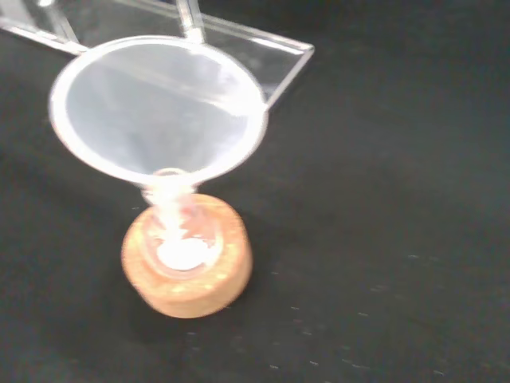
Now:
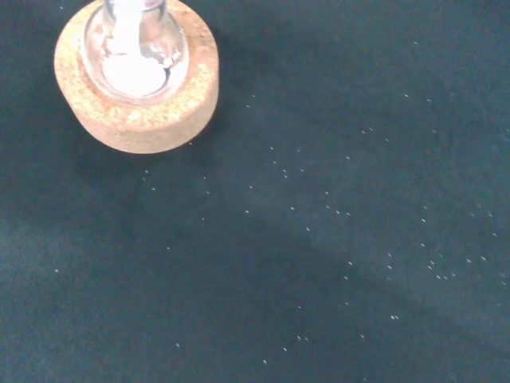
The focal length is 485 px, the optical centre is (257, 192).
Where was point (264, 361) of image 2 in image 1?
out of view
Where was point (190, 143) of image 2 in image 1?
[229, 307]
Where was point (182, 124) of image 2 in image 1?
[216, 293]
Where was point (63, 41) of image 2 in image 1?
[128, 236]
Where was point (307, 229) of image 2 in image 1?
[326, 382]
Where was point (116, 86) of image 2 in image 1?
[165, 267]
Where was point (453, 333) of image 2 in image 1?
out of view
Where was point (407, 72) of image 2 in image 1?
[410, 233]
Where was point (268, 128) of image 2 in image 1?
[292, 290]
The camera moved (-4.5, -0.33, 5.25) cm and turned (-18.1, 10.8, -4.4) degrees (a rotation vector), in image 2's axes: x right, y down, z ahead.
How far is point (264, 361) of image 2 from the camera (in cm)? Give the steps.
In image 1: out of view, so can't triangulate
Depth by eye ≈ 22.6 cm
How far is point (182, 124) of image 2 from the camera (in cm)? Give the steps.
In image 1: (216, 293)
Lens distortion: small
Corrected for the turn = (216, 293) rotated by (18.1, -10.8, 4.4) degrees = (120, 132)
Parallax in x = 120 - 182 = -62 px
Pixels from centre = 120 - 257 = -137 px
Depth = (focal length · move right - pixels from centre · move ahead) / parallax = (485 · (-4.5) - (-137) · 5.25) / (-62) = (-2182.5 - (-719.25)) / (-62) = -1463.25 / (-62) = 23.6 cm
